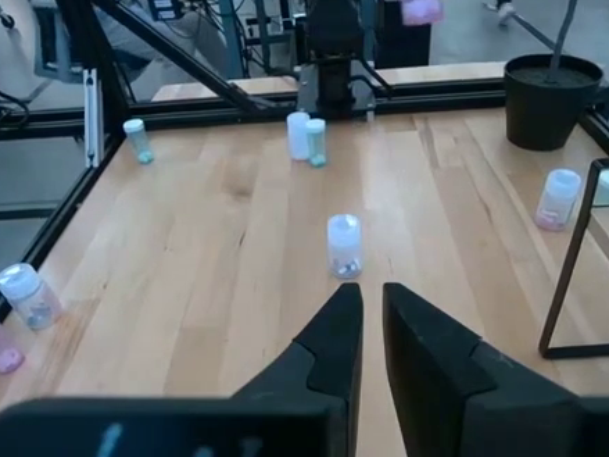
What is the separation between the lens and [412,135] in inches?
26.41

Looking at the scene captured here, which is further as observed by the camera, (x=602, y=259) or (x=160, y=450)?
(x=602, y=259)

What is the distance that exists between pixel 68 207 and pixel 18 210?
74.25 inches

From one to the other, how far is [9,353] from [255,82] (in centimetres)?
64.3

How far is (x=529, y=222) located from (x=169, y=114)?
0.582 m

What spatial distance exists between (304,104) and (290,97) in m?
0.062

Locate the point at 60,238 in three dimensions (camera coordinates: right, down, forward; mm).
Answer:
(-301, 12, 566)

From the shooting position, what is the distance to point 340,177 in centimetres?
60.5

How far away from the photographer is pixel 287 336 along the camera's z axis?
411mm

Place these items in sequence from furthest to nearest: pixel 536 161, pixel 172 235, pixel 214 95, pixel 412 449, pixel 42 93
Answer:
pixel 42 93, pixel 214 95, pixel 536 161, pixel 172 235, pixel 412 449

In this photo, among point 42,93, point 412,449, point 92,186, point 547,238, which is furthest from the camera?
point 42,93

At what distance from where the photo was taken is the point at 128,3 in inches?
26.08

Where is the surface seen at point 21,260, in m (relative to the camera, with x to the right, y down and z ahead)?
(-0.326, 0.037, 0.530)

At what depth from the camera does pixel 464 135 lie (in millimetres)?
656

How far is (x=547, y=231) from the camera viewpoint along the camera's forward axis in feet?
1.581

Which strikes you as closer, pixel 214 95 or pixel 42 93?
pixel 214 95

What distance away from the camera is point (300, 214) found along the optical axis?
1.802 feet

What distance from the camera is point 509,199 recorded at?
53.1cm

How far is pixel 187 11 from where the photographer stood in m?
1.897

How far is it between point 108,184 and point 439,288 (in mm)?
480

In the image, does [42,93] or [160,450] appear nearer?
[160,450]

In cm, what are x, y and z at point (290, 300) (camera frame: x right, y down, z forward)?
(-1.3, 7.1, 44.5)

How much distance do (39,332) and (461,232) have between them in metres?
0.449
